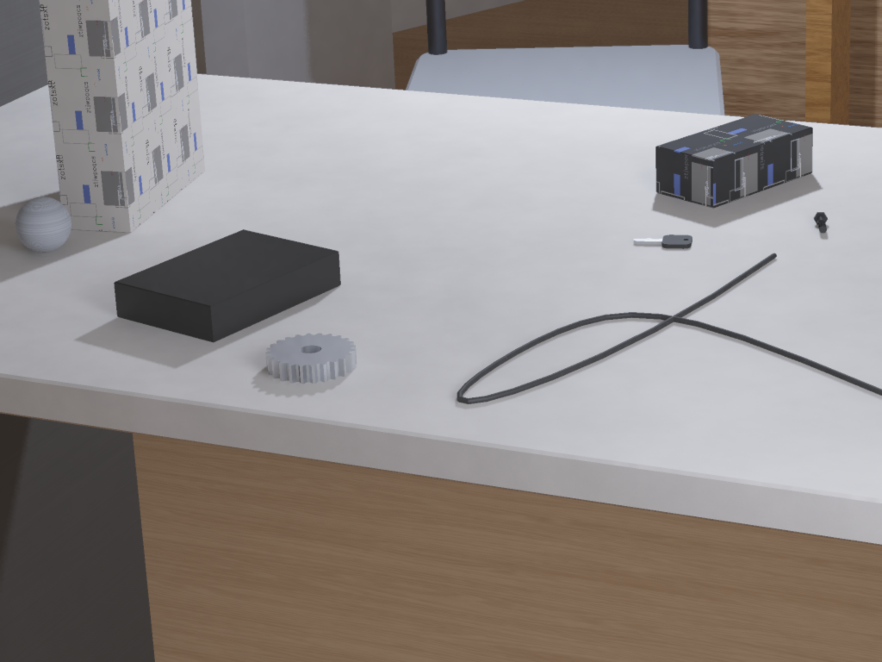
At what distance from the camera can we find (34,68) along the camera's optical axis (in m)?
2.31

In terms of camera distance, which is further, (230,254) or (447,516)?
(447,516)

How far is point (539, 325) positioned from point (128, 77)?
1.383ft

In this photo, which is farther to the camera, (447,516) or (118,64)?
(447,516)

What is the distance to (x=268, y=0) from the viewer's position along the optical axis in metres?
4.12

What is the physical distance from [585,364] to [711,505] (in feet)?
0.63

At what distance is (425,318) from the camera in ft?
5.54

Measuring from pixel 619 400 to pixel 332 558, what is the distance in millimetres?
1526

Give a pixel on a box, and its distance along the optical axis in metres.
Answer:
[734,160], 1.888 metres

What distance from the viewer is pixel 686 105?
320.5 cm

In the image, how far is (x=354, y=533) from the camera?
3.09 meters

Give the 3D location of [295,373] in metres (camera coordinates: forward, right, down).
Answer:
(1.585, -0.096, 0.028)

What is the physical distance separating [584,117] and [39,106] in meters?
0.52

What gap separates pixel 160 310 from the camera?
1.69 metres

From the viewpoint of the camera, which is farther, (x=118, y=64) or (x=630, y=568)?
(x=630, y=568)

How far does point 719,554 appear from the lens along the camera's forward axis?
9.787ft

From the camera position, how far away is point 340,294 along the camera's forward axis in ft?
5.71

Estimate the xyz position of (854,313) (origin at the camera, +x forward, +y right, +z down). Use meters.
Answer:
(1.660, 0.285, -0.012)
